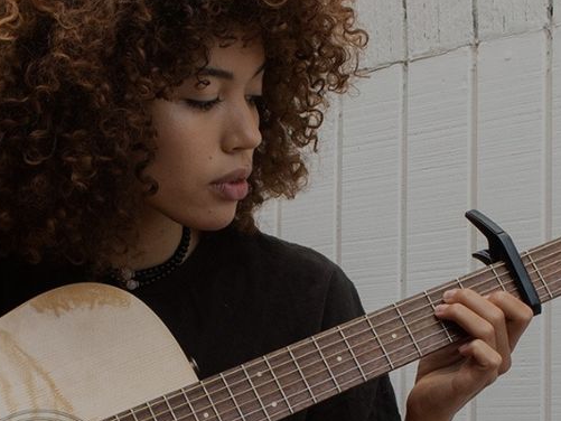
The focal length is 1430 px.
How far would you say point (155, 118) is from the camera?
55.7 inches

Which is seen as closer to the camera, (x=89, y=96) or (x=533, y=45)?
(x=89, y=96)

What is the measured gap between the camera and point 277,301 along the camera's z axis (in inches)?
61.4

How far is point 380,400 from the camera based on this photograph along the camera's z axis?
1.59m

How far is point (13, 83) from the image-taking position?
4.77ft

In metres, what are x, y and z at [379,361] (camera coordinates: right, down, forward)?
(0.10, 0.15, 1.40)

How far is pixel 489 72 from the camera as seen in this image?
1712 mm

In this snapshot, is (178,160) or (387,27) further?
(387,27)

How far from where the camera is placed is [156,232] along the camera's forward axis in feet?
4.99

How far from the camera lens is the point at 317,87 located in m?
1.63

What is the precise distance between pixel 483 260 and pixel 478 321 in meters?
0.09

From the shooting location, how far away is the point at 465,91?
5.70 ft

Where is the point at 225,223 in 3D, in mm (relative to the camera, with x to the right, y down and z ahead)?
(-55, 13, 1426)

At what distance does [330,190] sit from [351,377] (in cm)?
54

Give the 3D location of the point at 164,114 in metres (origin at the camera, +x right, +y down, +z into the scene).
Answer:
(-0.12, -0.09, 1.41)

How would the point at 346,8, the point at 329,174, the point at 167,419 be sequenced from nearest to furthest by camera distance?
the point at 167,419 < the point at 346,8 < the point at 329,174

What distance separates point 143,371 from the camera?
1370 millimetres

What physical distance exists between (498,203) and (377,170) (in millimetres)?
203

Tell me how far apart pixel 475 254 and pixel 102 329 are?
376mm

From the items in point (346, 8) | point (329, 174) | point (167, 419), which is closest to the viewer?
point (167, 419)

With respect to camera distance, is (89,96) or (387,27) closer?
(89,96)

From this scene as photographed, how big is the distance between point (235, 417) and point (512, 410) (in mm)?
434

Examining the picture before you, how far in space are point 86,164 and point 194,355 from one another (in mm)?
235
